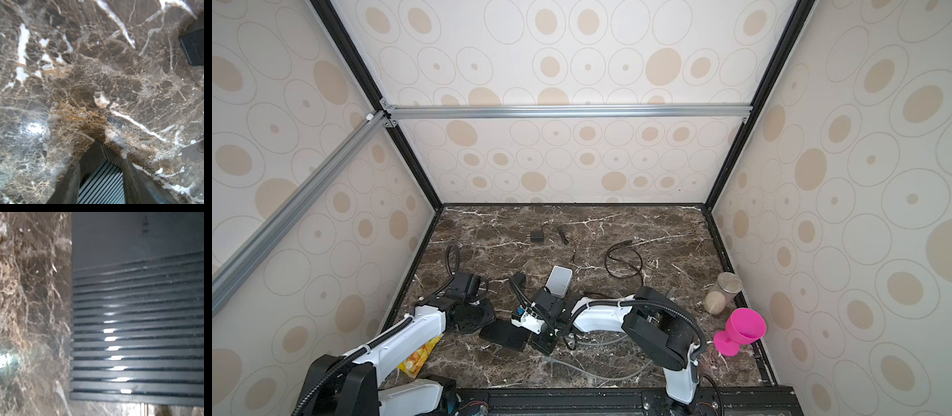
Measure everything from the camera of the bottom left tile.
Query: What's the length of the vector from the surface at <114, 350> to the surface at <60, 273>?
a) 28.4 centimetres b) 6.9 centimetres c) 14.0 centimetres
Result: b
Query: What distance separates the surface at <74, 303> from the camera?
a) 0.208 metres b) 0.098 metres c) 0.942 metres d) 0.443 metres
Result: b
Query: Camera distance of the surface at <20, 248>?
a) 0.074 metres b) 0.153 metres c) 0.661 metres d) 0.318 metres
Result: b
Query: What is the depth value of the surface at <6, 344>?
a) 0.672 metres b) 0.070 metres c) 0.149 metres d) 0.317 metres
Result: c
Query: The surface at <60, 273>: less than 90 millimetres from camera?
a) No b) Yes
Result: a
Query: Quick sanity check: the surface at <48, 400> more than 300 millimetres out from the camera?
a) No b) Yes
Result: a
